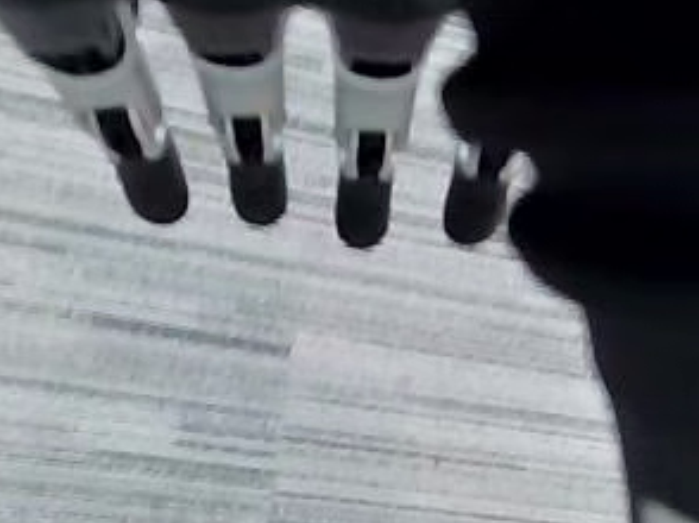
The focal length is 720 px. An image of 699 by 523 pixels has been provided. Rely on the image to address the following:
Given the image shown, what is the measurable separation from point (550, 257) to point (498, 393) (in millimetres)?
556

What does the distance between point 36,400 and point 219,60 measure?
0.45 metres

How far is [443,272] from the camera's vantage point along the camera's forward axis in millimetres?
614

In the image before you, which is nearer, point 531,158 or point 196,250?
point 531,158

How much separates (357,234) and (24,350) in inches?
16.88

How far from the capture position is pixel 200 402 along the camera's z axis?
21.05 inches

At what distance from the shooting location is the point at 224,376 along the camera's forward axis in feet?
1.79

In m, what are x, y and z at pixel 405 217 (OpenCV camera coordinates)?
(0.048, -0.036, 0.622)

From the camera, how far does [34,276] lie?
1.785 ft

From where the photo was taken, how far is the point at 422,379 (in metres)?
0.58

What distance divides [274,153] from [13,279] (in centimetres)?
43.7

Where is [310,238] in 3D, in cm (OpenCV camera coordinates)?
(-3.2, -1.7, 59.4)

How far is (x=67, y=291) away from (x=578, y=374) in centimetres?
42.6

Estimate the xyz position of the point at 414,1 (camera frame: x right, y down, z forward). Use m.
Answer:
(0.006, -0.022, 0.067)

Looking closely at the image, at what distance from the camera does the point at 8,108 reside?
586 mm

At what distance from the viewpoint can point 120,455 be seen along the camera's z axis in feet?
1.68

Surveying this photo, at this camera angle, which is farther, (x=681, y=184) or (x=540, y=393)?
(x=540, y=393)

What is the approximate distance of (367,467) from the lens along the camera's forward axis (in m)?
0.55

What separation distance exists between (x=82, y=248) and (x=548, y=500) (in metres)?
0.42

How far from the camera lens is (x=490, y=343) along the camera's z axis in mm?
605
